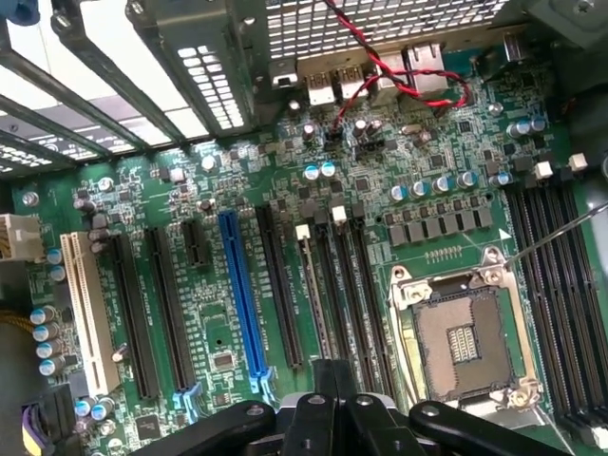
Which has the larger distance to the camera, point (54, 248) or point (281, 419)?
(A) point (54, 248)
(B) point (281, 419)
A

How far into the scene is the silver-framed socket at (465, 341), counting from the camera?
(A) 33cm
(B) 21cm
B

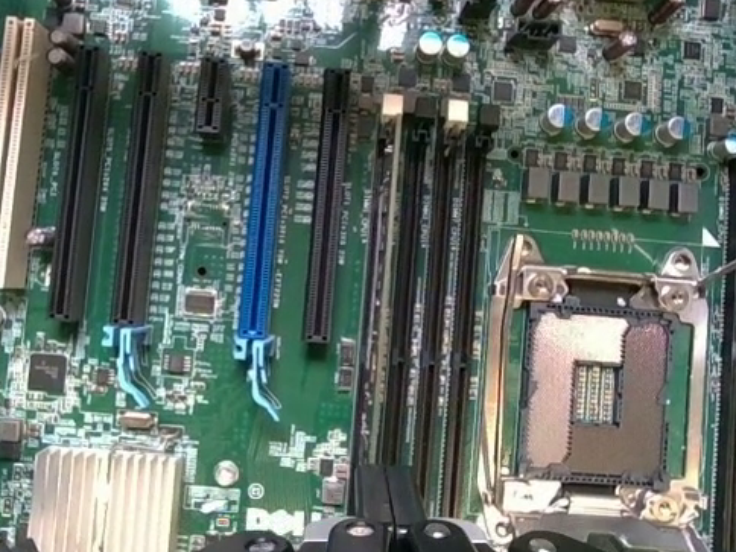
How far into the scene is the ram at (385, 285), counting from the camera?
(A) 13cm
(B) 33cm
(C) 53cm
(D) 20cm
D

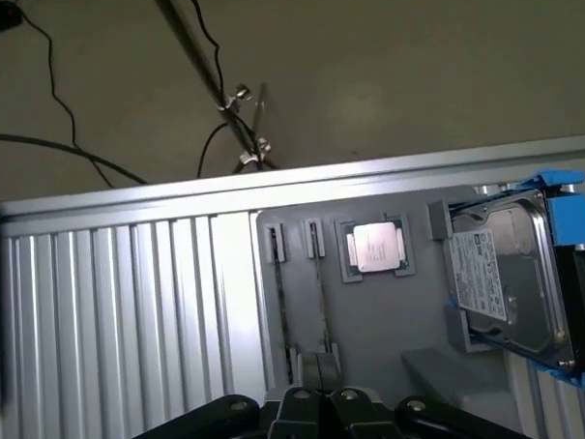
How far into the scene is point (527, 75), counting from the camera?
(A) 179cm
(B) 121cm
B

